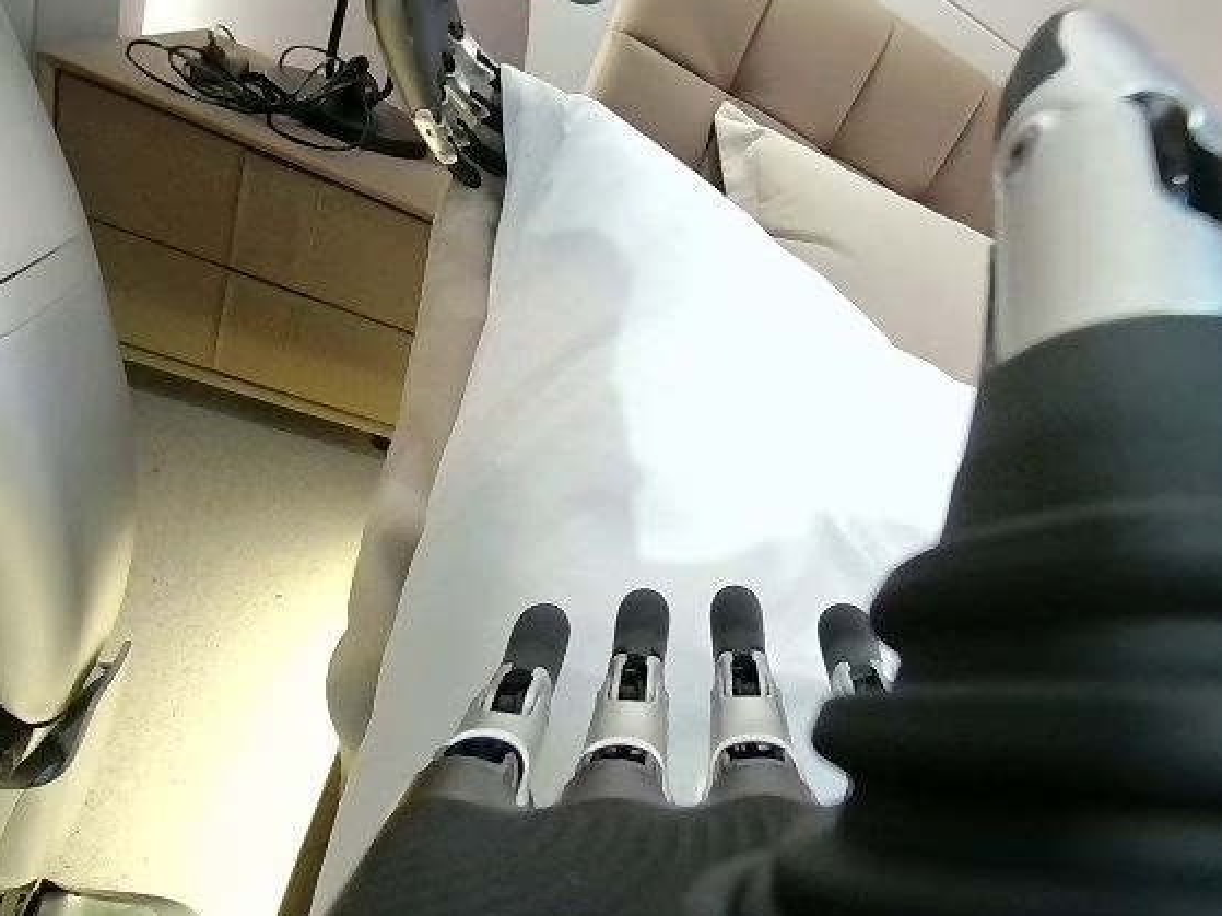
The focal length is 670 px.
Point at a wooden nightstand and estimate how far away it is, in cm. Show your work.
Position in the image: (263, 256)
Edges: (179, 372), (254, 118)
Size in pixels = sqrt((254 - 179)**2 + (372 - 118)**2) = 265 px
Real size ~ 30.2 cm
Depth = focal length * real size / size in pixels = 670 * 30.2 / 265 = 76.4 cm
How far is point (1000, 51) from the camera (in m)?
1.08
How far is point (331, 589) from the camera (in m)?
0.67
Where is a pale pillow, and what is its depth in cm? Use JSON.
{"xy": [914, 267], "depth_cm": 90.5}
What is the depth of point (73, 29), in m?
0.85
